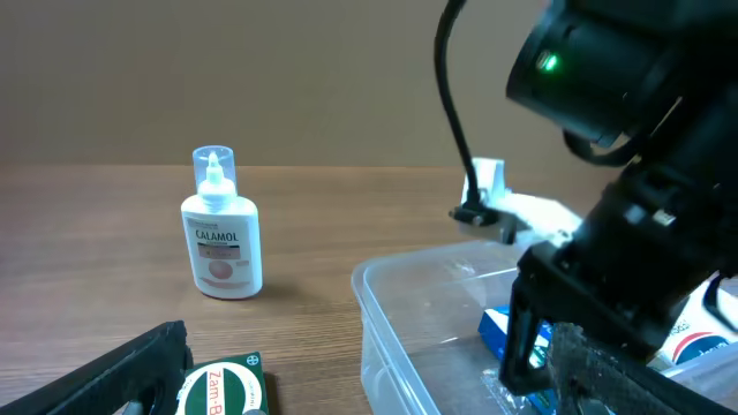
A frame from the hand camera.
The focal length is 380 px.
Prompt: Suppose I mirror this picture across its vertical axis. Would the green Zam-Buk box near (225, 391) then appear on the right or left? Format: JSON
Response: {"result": "right"}

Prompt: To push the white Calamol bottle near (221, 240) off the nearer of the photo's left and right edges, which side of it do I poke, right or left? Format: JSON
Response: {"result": "right"}

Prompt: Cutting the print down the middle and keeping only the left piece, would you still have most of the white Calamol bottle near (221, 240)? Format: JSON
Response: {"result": "yes"}

